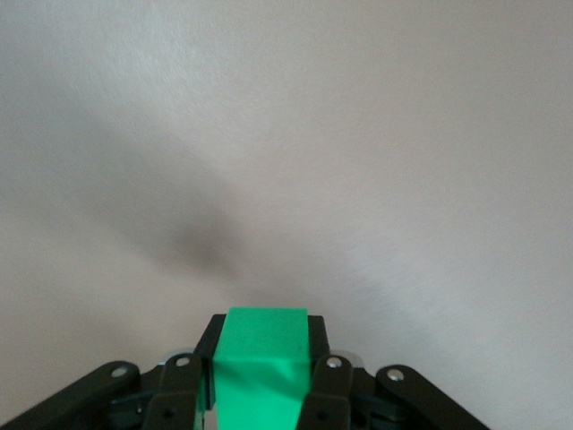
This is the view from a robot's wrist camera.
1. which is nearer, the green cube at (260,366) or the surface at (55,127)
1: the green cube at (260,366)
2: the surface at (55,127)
1
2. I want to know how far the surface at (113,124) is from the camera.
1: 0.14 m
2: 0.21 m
2
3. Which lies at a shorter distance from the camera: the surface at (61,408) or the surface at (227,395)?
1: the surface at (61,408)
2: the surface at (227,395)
1
